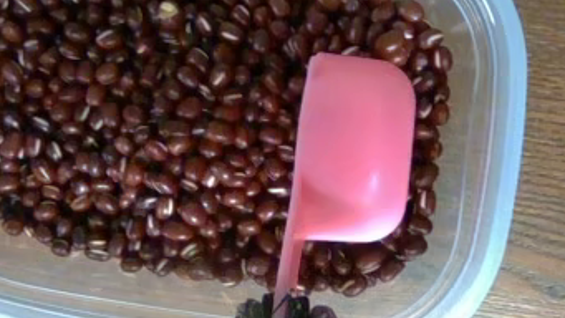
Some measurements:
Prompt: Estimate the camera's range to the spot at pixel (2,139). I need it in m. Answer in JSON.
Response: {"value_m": 0.162}

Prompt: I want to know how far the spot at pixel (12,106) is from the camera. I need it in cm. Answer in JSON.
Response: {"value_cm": 16.4}

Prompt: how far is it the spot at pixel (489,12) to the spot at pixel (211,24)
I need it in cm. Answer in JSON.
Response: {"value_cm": 7.5}

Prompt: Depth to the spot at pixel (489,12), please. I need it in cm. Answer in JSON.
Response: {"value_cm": 12.3}

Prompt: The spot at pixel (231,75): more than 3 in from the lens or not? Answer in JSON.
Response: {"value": true}

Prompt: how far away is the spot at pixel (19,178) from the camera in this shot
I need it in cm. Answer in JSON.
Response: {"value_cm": 16.6}

